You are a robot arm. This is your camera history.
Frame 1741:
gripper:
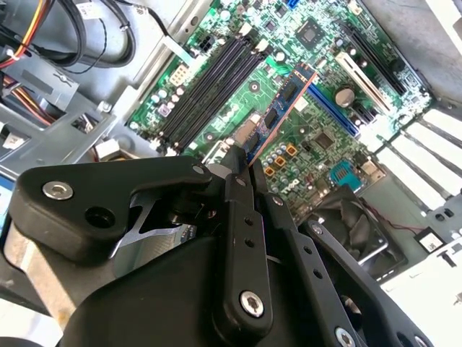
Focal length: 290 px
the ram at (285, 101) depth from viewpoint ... 0.14 metres.
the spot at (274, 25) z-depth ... 0.27 metres.
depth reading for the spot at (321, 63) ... 0.29 metres.
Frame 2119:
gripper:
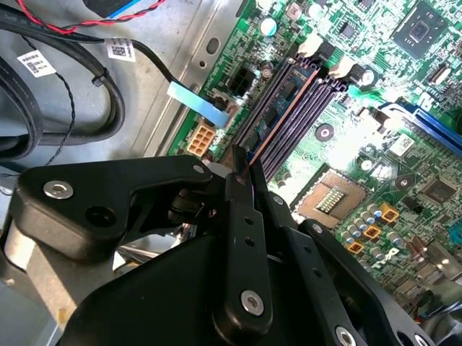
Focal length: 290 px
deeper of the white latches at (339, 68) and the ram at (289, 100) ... The ram.
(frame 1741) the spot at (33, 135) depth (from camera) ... 0.22 metres.
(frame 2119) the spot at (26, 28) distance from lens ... 0.13 metres.
